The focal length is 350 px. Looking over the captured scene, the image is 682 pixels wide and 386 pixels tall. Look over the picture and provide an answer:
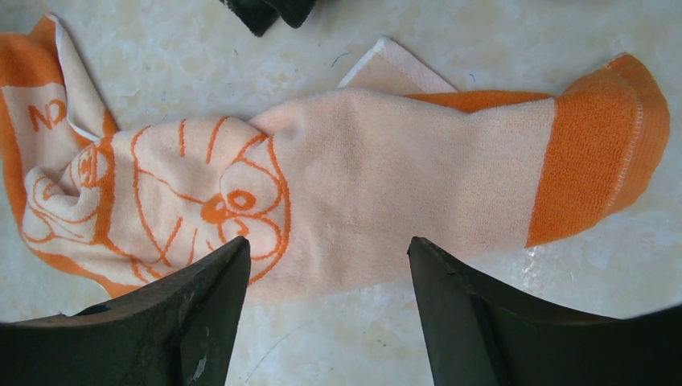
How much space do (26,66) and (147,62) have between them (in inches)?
5.42

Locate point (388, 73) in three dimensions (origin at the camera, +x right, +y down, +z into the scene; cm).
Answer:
(3.8, -9.7, 27.8)

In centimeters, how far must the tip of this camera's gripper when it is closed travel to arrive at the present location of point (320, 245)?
14.1

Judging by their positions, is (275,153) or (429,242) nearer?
(429,242)

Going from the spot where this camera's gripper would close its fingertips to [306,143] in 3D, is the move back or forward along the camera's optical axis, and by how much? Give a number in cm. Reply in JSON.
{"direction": "forward", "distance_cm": 11.6}

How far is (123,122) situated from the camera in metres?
0.363

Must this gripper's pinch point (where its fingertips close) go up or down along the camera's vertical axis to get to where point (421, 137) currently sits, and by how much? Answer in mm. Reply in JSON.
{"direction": "up", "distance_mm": 63}

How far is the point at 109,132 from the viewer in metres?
0.361

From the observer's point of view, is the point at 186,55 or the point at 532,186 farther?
the point at 186,55

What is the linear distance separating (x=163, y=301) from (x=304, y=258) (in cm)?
21.5

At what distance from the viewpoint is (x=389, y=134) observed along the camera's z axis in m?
0.261

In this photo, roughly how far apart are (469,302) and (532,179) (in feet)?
0.597

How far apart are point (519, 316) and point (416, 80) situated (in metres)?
0.236

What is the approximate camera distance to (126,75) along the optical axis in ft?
1.195

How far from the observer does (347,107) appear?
26.1 centimetres

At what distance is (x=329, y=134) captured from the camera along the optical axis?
264 mm

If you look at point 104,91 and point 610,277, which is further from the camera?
point 104,91

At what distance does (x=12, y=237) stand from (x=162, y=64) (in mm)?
288

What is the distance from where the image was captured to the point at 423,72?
27.0cm

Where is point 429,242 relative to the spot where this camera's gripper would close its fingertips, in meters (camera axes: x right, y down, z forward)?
(0.038, -0.002, -0.016)

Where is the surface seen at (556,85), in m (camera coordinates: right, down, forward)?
(0.150, -0.077, 0.241)

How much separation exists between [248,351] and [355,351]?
101 millimetres

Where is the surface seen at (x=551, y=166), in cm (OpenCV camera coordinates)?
(13.7, -1.9, 22.4)

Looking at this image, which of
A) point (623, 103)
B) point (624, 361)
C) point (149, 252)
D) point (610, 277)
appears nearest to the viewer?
point (624, 361)

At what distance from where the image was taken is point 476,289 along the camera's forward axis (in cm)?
8.8

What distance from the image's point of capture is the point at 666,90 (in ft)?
0.727

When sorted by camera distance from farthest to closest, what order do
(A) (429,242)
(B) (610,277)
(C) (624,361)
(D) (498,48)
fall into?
1. (D) (498,48)
2. (B) (610,277)
3. (A) (429,242)
4. (C) (624,361)
